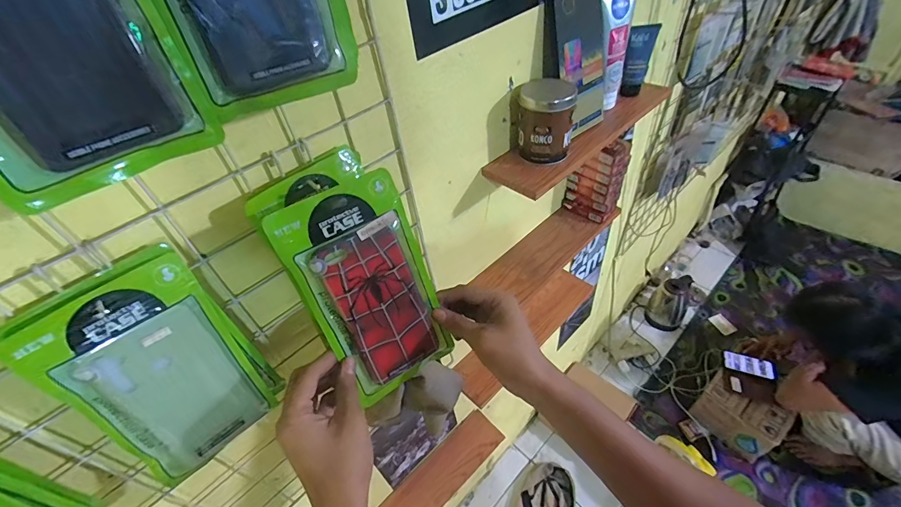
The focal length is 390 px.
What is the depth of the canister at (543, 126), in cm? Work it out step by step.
Edge pixels: (543, 78), (543, 164)
Real span ≈ 12.3 cm
Span in the image = 164 - 78 = 86 px
Distance from the camera = focal length * real span / span in the image = 390 * 12.3 / 86 = 55.8 cm
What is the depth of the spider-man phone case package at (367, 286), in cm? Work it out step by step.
Edge pixels: (321, 191), (412, 376)
Real span ≈ 19.2 cm
Span in the image = sqrt((412 - 321)^2 + (376 - 191)^2) = 206 px
Distance from the camera = focal length * real span / span in the image = 390 * 19.2 / 206 = 36.3 cm
